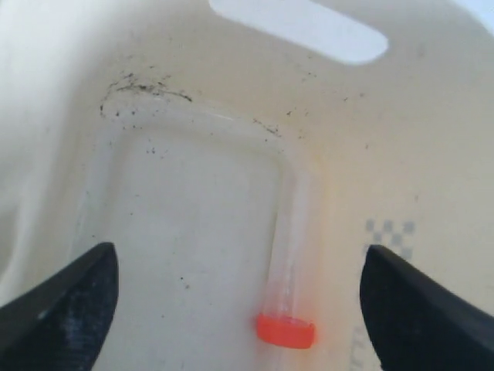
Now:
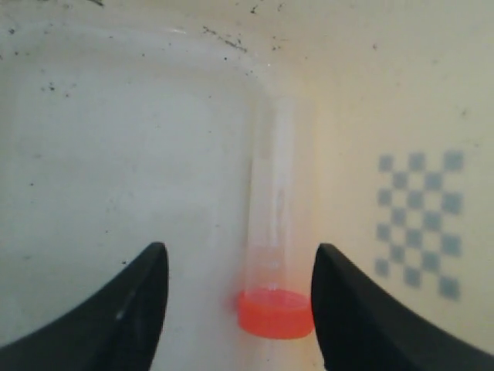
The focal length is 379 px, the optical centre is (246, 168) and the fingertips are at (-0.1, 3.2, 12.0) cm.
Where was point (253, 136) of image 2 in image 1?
[279, 197]
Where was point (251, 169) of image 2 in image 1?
[275, 221]
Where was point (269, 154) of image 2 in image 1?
[289, 212]
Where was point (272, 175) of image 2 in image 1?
[290, 227]
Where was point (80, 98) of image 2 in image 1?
[169, 160]
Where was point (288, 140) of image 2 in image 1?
[303, 202]
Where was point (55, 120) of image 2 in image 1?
[152, 173]
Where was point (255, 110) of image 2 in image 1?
[283, 177]
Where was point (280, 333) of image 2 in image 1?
[287, 343]
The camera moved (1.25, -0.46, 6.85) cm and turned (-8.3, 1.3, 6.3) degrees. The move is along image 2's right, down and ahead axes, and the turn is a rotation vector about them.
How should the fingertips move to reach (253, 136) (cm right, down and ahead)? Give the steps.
In image 1: (279, 197)
Lens distortion: small
Without the rotation = (279, 197) rotated by (8.3, -1.3, -6.3) degrees = (270, 139)
Shift in x = 270 − 253 = 17 px
Pixels from centre = 270 − 246 = 24 px
Depth = (focal length × move right − pixels from centre × move ahead) ÷ shift = (379 × 1.25 − 24 × 6.85) ÷ 17 = (473.75 − 164.4) ÷ 17 = 309.35 ÷ 17 = 18.2 cm
Right of the camera = (x − centre x) × depth ÷ focal length = (253 − 246) × 18.2 ÷ 379 = 0.3 cm
Down from the camera = (y − centre y) × depth ÷ focal length = (136 − 168) × 18.2 ÷ 379 = -1.5 cm
From the fingertips = (right, down, depth) − fingertips = (0.3, -1.5, 18.2) − (-0.1, 3.2, 12.0) = (0.4, -4.7, 6.2) cm
Would closing now pinch that exact spot? no
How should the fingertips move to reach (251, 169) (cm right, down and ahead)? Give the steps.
In image 1: (275, 221)
Lens distortion: small
Without the rotation = (275, 221) rotated by (8.3, -1.3, -6.3) degrees = (269, 163)
Shift in x = 269 − 251 = 18 px
Pixels from centre = 269 − 246 = 23 px
Depth = (focal length × move right − pixels from centre × move ahead) ÷ shift = (379 × 1.25 − 23 × 6.85) ÷ 18 = (473.75 − 157.55) ÷ 18 = 316.2 ÷ 18 = 17.6 cm
Right of the camera = (x − centre x) × depth ÷ focal length = (251 − 246) × 17.6 ÷ 379 = 0.2 cm
Down from the camera = (y − centre y) × depth ÷ focal length = (169 − 168) × 17.6 ÷ 379 = 0.0 cm
From the fingertips = (right, down, depth) − fingertips = (0.2, 0.0, 17.6) − (-0.1, 3.2, 12.0) = (0.3, -3.2, 5.6) cm
Would closing now pinch that exact spot? no
